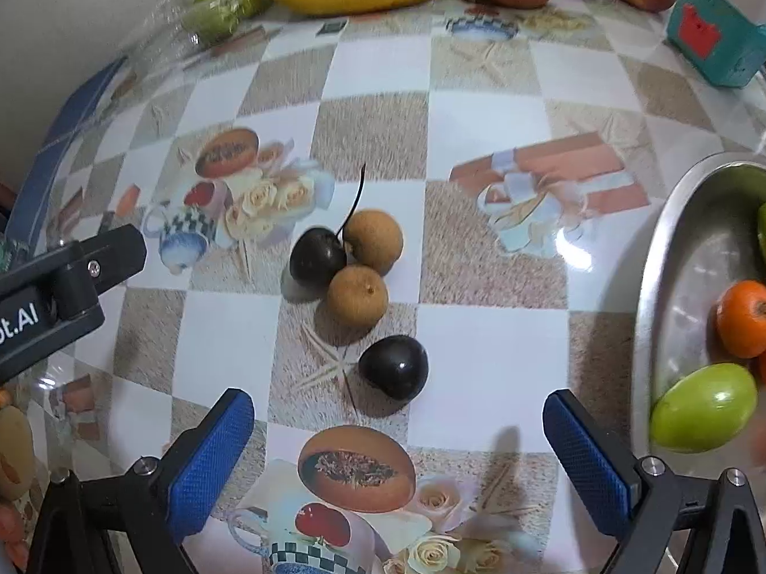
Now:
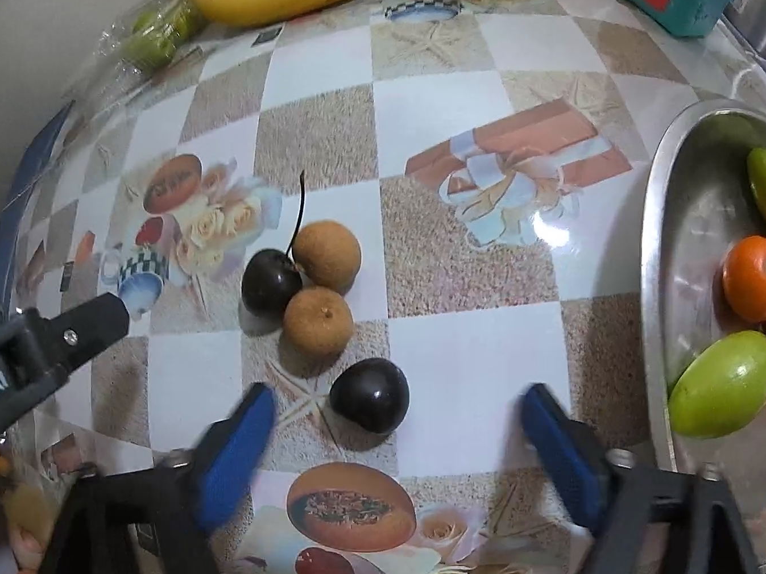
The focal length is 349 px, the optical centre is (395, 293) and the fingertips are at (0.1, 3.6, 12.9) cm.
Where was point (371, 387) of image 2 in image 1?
[397, 358]
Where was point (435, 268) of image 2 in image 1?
[465, 265]
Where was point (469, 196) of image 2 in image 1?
[503, 207]
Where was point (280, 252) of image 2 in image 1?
[330, 231]
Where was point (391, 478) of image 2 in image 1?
[399, 446]
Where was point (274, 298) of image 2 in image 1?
[322, 271]
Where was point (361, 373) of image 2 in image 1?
[390, 346]
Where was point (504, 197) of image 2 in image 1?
[533, 213]
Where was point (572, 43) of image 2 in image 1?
[613, 80]
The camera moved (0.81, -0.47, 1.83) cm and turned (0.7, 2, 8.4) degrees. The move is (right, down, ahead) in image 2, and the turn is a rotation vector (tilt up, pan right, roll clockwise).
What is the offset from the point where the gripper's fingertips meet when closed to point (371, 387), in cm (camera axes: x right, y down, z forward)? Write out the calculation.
Same point in image 1: (397, 358)
Lens distortion: small
Corrected for the turn = (397, 358) rotated by (-0.7, -2, -8.4) degrees = (395, 362)
Shift in y = 362 - 387 = -25 px
Pixels from centre = 362 - 293 = 69 px
Depth = (focal length * move down - pixels from centre * move ahead) / shift = (349 * (-0.47) - 69 * 1.83) / (-25) = (-164.03 - 126.27) / (-25) = -290.3 / (-25) = 11.6 cm
Right of the camera = (x - centre x) * depth / focal length = (371 - 395) * 11.6 / 349 = -0.8 cm
Down from the camera = (y - centre y) * depth / focal length = (387 - 293) * 11.6 / 349 = 3.1 cm
From the fingertips = (right, down, depth) - fingertips = (-0.8, 3.1, 11.6) - (0.1, 3.6, 12.9) = (-0.9, -0.5, -1.3) cm
Would closing now pinch that exact spot? yes
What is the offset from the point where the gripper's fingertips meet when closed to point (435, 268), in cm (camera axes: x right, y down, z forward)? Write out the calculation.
Same point in image 1: (465, 265)
Lens distortion: small
Corrected for the turn = (465, 265) rotated by (-0.7, -2, -8.4) degrees = (448, 260)
Shift in x = 448 - 435 = 13 px
Pixels from centre = 448 - 395 = 53 px
Depth = (focal length * move right - pixels from centre * move ahead) / shift = (349 * 0.81 - 53 * 1.83) / 13 = (282.69 - 96.99) / 13 = 185.7 / 13 = 14.3 cm
Right of the camera = (x - centre x) * depth / focal length = (435 - 395) * 14.3 / 349 = 1.6 cm
Down from the camera = (y - centre y) * depth / focal length = (268 - 293) * 14.3 / 349 = -1.0 cm
From the fingertips = (right, down, depth) - fingertips = (1.6, -1.0, 14.3) - (0.1, 3.6, 12.9) = (1.5, -4.6, 1.4) cm
Would closing now pinch that exact spot? no
